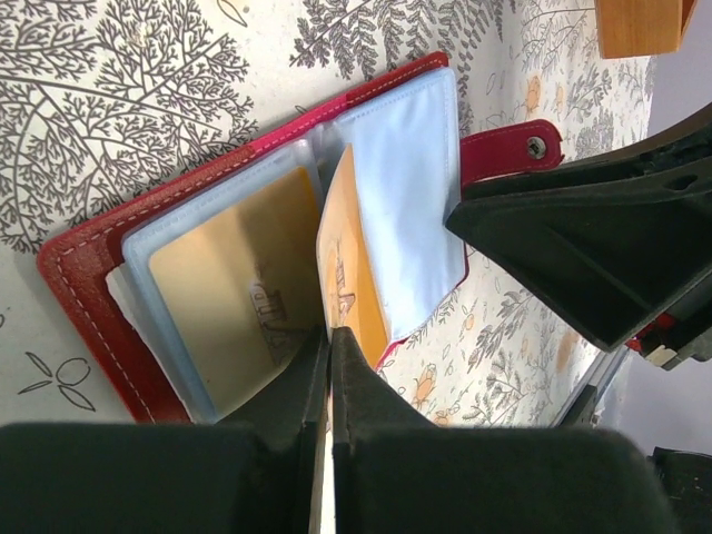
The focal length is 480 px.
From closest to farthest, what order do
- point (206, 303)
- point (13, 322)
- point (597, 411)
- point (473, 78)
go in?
point (13, 322)
point (206, 303)
point (473, 78)
point (597, 411)

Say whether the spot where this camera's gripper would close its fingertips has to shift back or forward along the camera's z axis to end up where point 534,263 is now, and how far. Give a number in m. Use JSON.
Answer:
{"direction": "forward", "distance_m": 0.045}

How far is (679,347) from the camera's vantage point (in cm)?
17.6

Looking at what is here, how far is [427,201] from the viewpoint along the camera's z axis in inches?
7.39

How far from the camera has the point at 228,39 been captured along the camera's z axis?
12.0 cm

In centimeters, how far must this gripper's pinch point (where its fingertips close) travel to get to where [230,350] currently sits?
3.6

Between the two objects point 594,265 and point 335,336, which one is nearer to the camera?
point 335,336

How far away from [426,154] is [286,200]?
6.8 centimetres

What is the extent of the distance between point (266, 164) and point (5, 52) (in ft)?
0.19

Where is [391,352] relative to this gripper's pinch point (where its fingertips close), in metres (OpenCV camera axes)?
(0.022, 0.014, 0.046)

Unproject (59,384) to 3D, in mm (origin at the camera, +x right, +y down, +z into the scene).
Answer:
(-65, 26, 102)

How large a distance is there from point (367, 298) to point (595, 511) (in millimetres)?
140

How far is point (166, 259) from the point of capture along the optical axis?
0.11 m

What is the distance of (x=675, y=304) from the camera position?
0.584ft

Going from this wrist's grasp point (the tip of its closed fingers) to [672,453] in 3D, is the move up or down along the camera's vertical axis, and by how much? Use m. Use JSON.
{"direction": "down", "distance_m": 0.129}

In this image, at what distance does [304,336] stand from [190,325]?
4.1 cm

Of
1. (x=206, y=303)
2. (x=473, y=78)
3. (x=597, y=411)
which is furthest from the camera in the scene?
(x=597, y=411)

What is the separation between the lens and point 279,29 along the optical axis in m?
0.13

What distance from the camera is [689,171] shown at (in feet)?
0.53

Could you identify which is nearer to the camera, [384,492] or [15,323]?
[384,492]

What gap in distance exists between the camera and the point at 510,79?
0.25 m

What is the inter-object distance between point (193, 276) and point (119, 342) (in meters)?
0.02

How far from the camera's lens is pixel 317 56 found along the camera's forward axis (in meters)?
0.14

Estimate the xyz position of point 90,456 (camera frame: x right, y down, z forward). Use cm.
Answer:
(-1.8, 1.3, 3.1)

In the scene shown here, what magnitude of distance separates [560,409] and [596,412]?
137mm

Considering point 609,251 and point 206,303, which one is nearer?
point 206,303

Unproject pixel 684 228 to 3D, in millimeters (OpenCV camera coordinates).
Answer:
(111, -13, 165)
